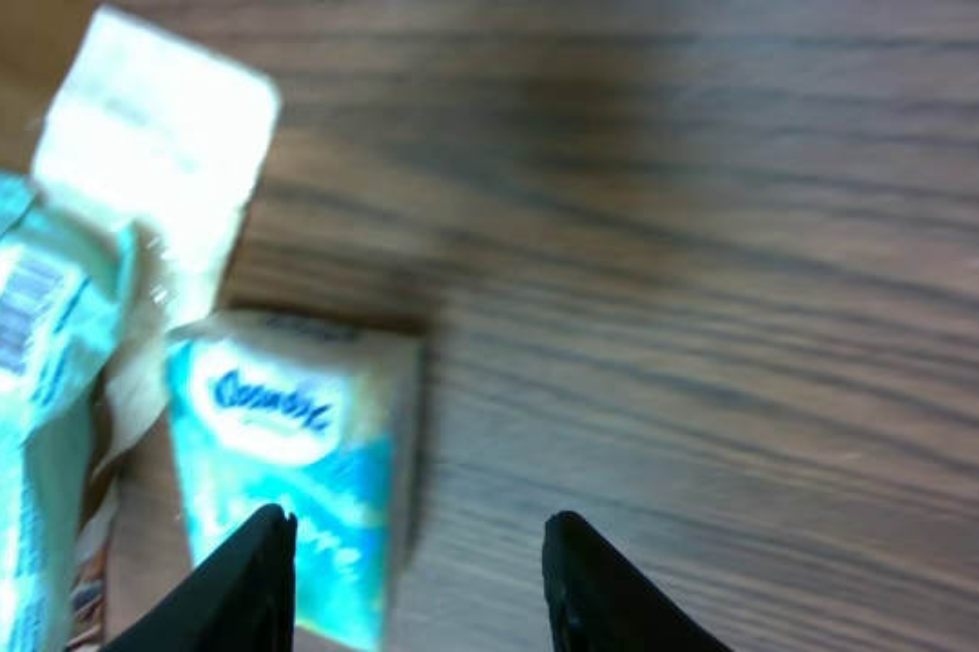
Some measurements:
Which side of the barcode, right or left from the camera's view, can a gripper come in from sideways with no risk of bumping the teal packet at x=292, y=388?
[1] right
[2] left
2
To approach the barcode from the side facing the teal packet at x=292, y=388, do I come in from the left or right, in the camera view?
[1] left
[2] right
2
